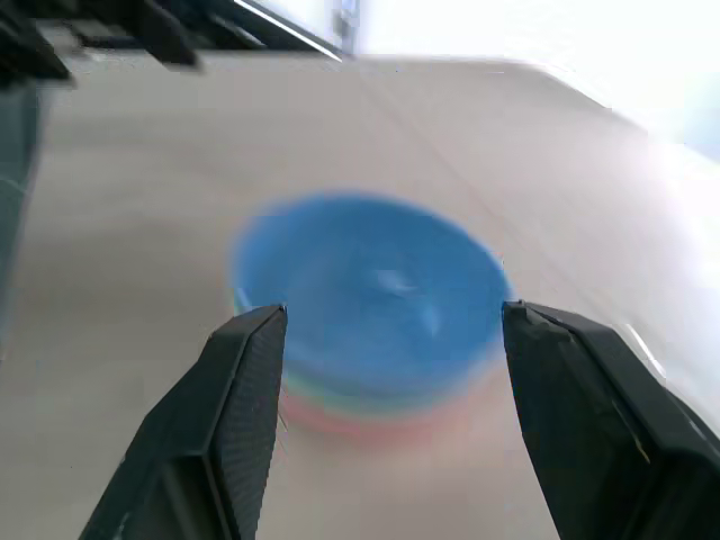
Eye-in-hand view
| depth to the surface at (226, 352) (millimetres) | 74 |
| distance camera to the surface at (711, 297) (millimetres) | 372 |
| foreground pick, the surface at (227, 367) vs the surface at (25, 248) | surface at (227, 367) |
